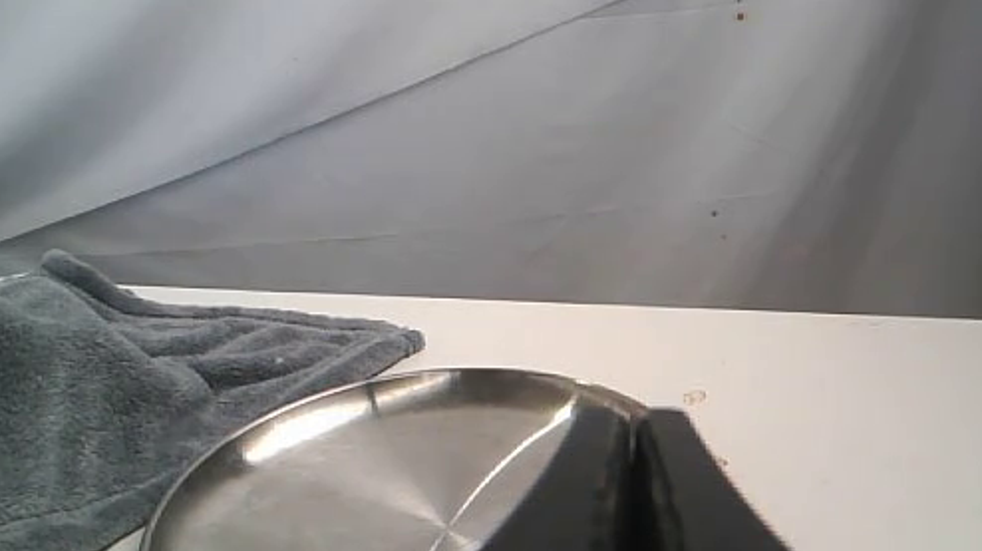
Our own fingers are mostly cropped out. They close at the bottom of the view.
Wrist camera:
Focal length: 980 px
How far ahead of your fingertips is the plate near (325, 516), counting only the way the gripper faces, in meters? 0.302 m.
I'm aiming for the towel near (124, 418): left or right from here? Left.
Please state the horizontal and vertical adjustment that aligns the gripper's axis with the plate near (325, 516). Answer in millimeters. Left by 140 mm; down by 208 mm.
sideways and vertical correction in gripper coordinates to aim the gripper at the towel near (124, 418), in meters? Left by 0.241 m; down by 0.169 m.
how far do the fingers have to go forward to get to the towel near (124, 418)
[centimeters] 32.9 cm.
